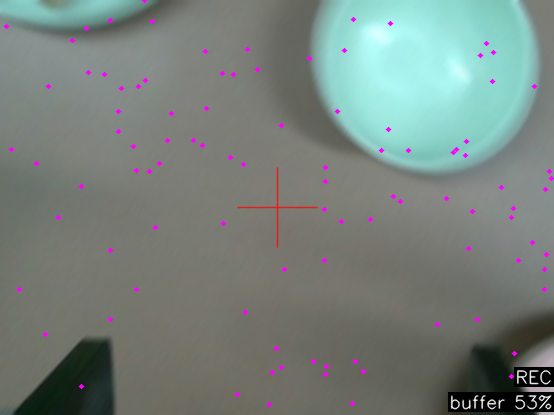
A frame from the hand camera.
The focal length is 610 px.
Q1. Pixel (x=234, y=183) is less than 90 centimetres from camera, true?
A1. yes

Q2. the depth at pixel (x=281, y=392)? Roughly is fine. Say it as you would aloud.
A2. forty-three centimetres

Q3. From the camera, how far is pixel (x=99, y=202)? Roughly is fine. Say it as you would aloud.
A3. forty-one centimetres

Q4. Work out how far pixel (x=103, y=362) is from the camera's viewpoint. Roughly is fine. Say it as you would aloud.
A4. fifteen centimetres

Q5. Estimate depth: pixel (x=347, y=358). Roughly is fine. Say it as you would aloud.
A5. forty-three centimetres

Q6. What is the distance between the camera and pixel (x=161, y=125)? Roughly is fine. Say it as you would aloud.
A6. forty-one centimetres

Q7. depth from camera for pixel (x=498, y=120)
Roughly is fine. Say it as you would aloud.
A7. thirty-eight centimetres

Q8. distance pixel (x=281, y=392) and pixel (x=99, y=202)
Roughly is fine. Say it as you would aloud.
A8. eighteen centimetres

